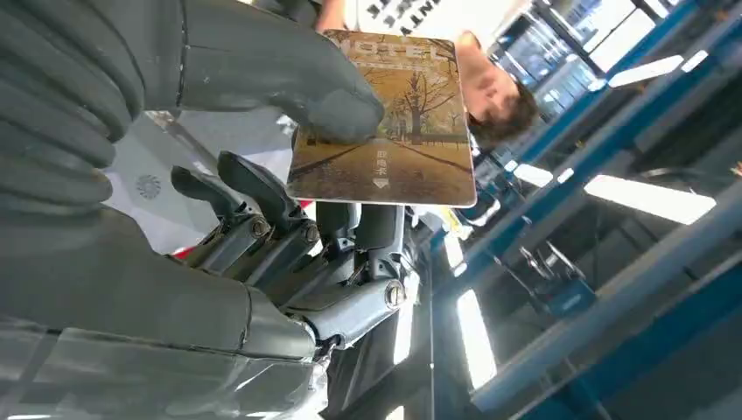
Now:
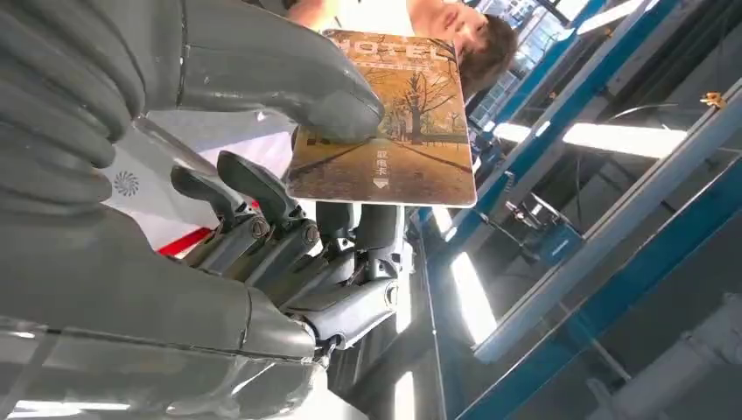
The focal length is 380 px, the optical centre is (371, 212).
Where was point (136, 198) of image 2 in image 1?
[156, 201]
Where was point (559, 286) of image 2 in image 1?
[567, 341]
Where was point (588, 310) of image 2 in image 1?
[595, 370]
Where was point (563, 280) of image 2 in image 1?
[571, 335]
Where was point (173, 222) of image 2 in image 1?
[187, 229]
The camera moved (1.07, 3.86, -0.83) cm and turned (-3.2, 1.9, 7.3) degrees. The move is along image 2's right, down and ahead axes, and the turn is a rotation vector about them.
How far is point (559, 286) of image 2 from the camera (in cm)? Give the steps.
Same point in image 1: (567, 341)
Lens distortion: small
Corrected for the turn = (567, 341) rotated by (3.2, -1.9, -7.3) degrees = (561, 292)
Disparity in y = 292 - 286 = 6 px, too small to triangulate
Depth by eye ≈ 238.4 cm
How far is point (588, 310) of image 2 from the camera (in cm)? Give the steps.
Same point in image 1: (595, 370)
Lens distortion: small
Corrected for the turn = (595, 370) rotated by (3.2, -1.9, -7.3) degrees = (590, 315)
Disparity in y = 315 - 310 = 5 px, too small to triangulate
Depth by eye ≈ 222.7 cm
